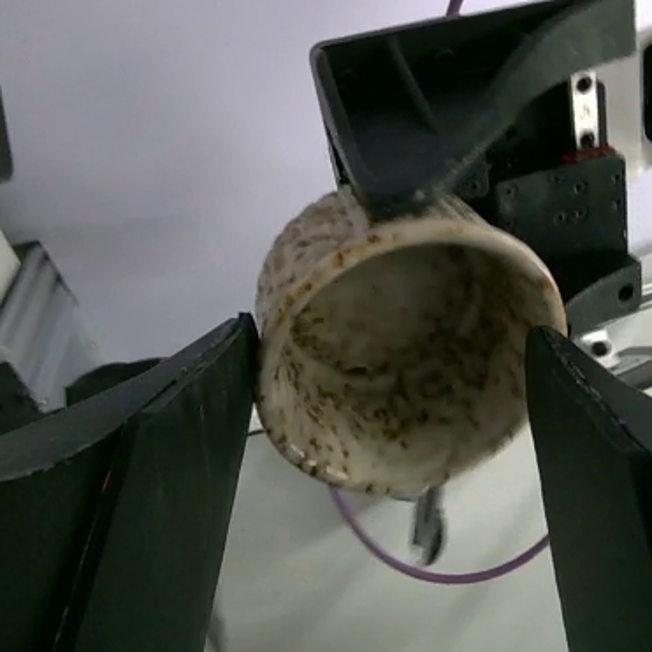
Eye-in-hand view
Is the small speckled bowl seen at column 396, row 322 positioned less than 2 centimeters from the arm's fingertips? True or false?
False
